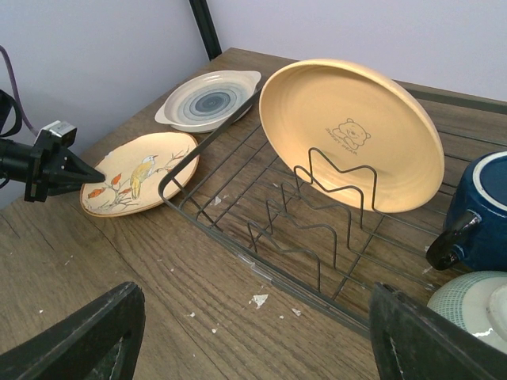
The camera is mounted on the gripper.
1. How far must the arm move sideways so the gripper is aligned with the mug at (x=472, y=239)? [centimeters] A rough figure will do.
To line the gripper up with the mug at (x=472, y=239), it needs to move 19 cm right.
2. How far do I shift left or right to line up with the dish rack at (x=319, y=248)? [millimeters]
Laterally, the dish rack at (x=319, y=248) lies away from the gripper tips by 75 mm right.
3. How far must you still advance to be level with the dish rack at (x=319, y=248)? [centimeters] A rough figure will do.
The gripper's remaining advance to be level with the dish rack at (x=319, y=248) is 23 cm.
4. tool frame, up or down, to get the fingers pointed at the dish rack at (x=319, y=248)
To aim directly at the dish rack at (x=319, y=248), the end effector must shift, in its own frame, down.
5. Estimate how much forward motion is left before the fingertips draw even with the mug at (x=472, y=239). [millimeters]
In the pointing direction, the distance still to close between the jaws and the mug at (x=472, y=239) is 153 mm.
